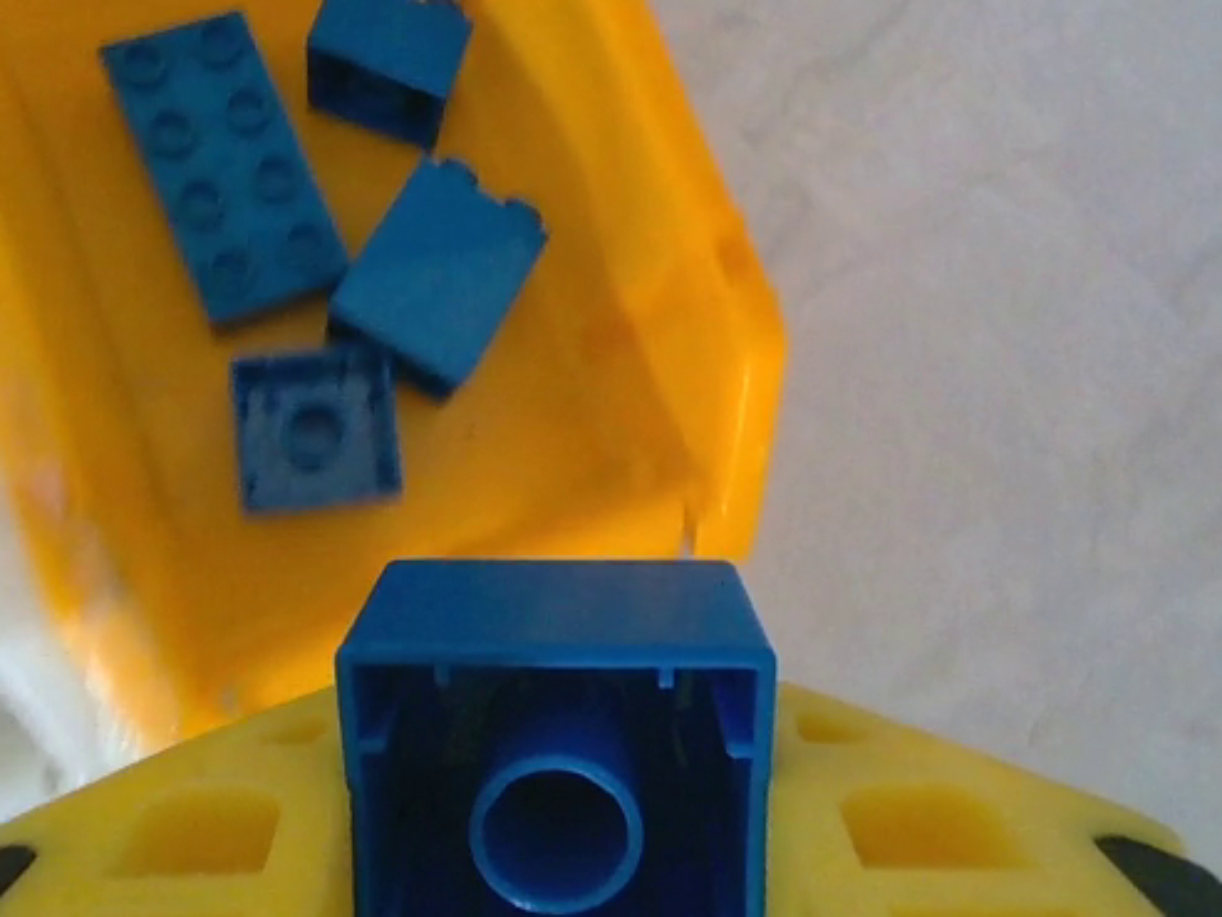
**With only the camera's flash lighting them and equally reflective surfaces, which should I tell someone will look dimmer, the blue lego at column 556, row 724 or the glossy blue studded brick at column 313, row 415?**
the glossy blue studded brick

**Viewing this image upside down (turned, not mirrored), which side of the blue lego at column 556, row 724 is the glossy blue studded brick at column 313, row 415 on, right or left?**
right

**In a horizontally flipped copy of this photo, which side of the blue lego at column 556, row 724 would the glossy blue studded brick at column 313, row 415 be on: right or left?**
right

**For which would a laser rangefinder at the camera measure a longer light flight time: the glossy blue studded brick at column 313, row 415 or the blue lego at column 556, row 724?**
the glossy blue studded brick

